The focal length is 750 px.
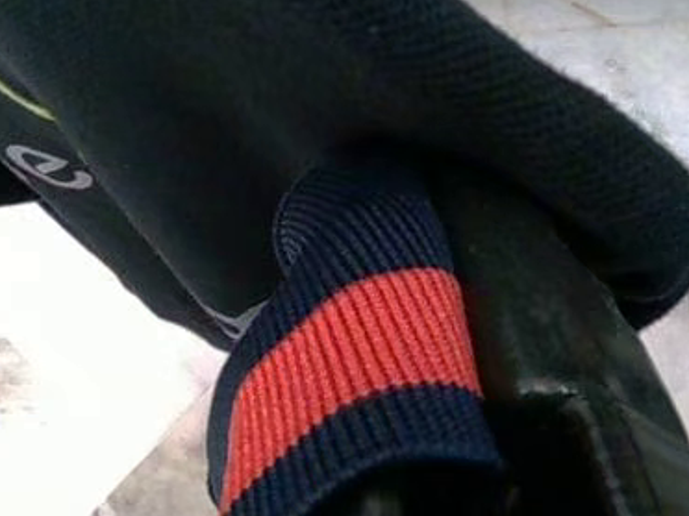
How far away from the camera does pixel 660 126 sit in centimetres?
80.9

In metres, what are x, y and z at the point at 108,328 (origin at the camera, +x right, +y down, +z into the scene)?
(-0.262, 0.078, 0.833)

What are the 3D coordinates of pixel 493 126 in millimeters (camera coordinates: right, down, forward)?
(13, -11, 66)

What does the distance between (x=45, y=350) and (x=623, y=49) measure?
28.97 inches

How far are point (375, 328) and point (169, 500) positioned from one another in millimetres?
736

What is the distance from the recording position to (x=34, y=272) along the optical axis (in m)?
0.88

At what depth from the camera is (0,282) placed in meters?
0.89

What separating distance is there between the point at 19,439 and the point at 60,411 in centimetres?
5.1

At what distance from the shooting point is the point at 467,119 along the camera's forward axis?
6.6cm

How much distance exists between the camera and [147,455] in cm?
76.1

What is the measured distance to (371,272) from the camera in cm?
6.1

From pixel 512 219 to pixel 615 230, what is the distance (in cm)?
1.2

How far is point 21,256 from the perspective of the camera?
897mm

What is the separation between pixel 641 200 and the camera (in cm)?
6.9
